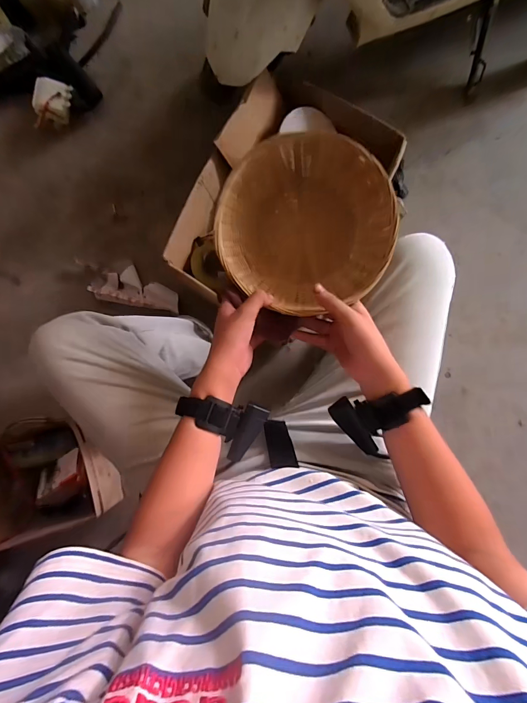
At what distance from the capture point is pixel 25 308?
41.47 inches

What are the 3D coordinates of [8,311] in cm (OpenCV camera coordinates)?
(-76.7, -12.0, 105.0)

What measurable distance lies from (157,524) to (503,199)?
1126mm

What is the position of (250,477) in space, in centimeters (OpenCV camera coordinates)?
(-1.4, 13.7, 38.1)

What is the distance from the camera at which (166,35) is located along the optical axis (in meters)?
1.040

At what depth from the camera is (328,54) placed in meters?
0.946

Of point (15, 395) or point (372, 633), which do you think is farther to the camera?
point (15, 395)

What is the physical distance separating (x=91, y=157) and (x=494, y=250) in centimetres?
118.5

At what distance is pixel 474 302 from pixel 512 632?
2.844 ft

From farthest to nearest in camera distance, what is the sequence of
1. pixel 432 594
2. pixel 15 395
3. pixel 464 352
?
pixel 15 395 > pixel 464 352 > pixel 432 594

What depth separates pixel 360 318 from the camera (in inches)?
15.52

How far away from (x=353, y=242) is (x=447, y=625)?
40.0 centimetres

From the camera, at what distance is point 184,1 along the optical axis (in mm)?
1039

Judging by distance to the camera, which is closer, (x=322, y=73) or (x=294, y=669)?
(x=294, y=669)

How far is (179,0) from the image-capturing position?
1.045 meters

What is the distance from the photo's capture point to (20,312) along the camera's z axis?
105.6 centimetres

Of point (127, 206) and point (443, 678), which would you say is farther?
point (127, 206)

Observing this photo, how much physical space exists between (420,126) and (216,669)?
120.4 cm

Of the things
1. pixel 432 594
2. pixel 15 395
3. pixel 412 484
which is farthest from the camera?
pixel 15 395

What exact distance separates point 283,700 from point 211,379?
10.97 inches

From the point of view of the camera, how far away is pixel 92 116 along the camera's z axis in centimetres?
104.7

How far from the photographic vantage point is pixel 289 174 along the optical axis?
1.483 feet

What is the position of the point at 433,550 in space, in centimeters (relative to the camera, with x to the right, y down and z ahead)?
(12.1, 14.2, 24.9)
